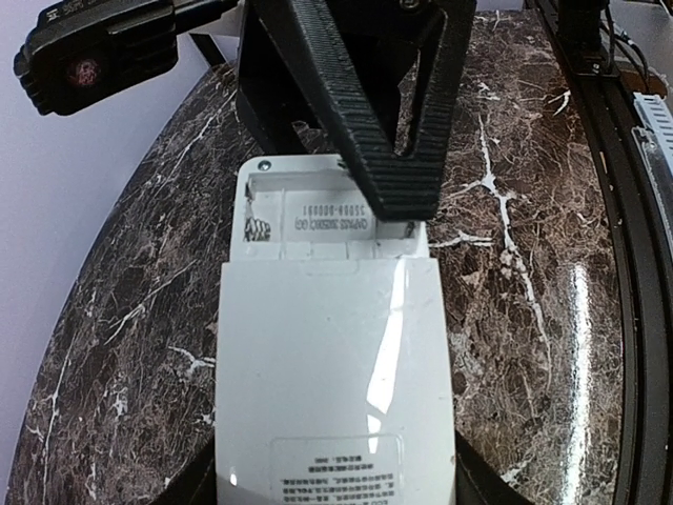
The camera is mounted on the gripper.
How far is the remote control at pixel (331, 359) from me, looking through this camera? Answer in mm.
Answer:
77
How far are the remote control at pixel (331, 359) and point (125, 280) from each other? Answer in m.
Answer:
0.453
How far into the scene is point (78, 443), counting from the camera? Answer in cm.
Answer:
32.4
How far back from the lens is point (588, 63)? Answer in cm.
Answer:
33.3
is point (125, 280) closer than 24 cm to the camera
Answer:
no
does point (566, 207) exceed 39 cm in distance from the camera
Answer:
no
